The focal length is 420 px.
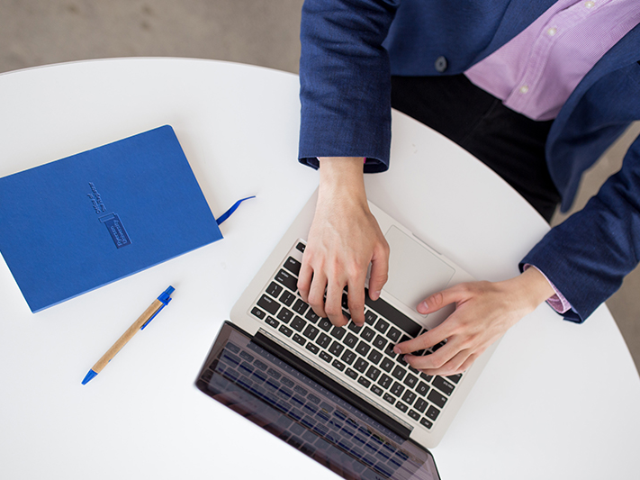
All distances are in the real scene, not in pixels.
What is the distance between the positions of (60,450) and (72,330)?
17 cm

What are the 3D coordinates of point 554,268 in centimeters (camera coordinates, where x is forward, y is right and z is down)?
(71, 40, 5)

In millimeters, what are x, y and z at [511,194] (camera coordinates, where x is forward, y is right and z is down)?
(742, 341, -80)

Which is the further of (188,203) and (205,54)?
(205,54)

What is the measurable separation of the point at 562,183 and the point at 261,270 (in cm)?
71

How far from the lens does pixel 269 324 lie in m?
0.63

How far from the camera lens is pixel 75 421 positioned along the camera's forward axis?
615 mm

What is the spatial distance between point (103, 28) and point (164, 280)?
3.57 ft

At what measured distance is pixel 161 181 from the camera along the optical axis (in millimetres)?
657

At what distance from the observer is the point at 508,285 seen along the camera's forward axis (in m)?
0.71

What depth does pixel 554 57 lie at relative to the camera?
781 millimetres

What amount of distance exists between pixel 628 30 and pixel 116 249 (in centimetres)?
89

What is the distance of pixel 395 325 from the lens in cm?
67

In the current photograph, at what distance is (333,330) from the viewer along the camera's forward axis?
65 centimetres

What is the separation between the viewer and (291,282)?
25.6 inches

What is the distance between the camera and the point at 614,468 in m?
0.70

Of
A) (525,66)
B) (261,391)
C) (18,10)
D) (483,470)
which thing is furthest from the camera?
(18,10)

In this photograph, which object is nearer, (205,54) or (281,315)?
(281,315)

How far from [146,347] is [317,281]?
28cm

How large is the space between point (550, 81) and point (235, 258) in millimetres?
706

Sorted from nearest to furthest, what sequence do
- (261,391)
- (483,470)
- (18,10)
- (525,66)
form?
(261,391) → (483,470) → (525,66) → (18,10)

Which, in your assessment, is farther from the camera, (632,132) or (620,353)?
(632,132)

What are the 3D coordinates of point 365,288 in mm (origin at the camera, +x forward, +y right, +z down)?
(670, 74, 78)
